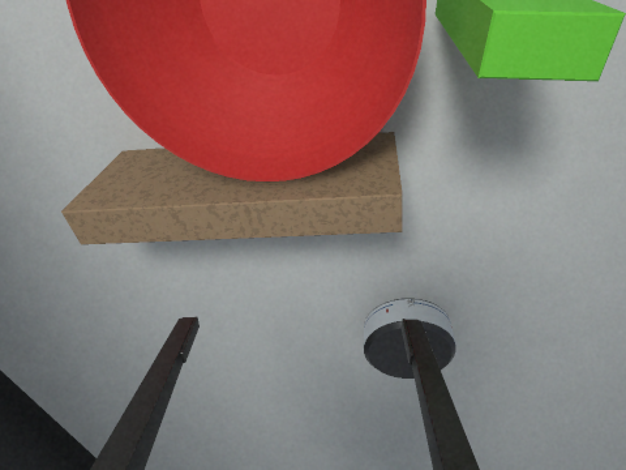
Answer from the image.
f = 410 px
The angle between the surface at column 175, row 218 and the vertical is 90 degrees.
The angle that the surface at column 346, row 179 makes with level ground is 90 degrees.
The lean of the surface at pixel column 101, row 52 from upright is 14 degrees.
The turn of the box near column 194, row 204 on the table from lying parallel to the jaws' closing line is 6 degrees.
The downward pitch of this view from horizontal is 52 degrees.
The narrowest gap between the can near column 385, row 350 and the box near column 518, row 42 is 235 mm.
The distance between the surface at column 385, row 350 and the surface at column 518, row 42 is 299 mm.
